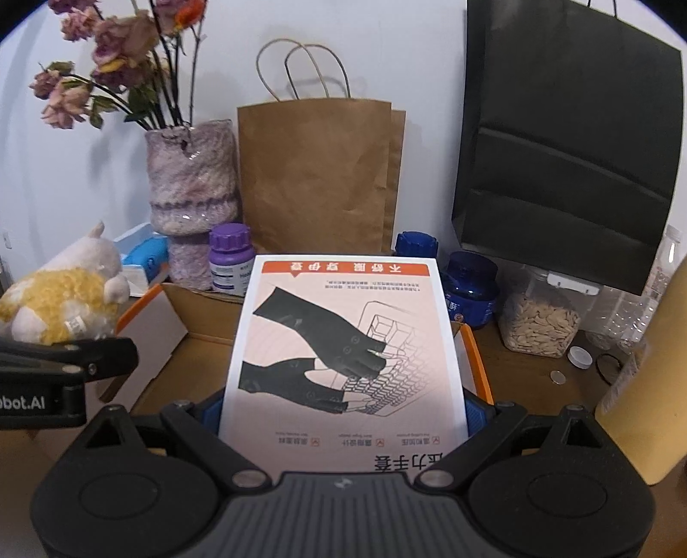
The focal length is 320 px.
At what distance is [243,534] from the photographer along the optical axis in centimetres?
4.0

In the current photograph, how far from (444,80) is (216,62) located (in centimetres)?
33.0

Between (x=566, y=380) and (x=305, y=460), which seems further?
(x=566, y=380)

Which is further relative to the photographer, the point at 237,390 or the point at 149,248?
the point at 149,248

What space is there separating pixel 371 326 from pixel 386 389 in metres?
0.027

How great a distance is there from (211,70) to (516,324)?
1.841 feet

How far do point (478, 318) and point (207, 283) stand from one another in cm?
37.8

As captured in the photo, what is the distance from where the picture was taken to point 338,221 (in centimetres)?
36.4

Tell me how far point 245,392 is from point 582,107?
1.213 feet

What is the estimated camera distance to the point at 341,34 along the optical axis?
0.987 feet

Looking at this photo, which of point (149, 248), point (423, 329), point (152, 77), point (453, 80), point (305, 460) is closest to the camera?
point (305, 460)

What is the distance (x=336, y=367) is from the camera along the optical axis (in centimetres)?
11.6

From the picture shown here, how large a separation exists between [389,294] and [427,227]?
12.60 inches

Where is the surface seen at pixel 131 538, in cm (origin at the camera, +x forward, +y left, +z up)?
(3.2, 3.4, -3.7)

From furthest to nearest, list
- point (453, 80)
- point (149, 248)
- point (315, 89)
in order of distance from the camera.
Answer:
1. point (149, 248)
2. point (315, 89)
3. point (453, 80)

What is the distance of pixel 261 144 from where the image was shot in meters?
0.355

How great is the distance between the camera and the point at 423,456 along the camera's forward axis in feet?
0.320

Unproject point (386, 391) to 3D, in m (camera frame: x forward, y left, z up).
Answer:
(0.111, -0.015, -0.029)

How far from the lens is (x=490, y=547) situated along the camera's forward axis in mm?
36

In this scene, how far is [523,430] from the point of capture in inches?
2.95

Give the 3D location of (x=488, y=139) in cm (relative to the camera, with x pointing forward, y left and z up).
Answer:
(25.0, -13.7, 16.2)

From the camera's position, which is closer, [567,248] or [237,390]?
[237,390]

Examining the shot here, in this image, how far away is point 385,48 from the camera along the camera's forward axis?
30.2 cm
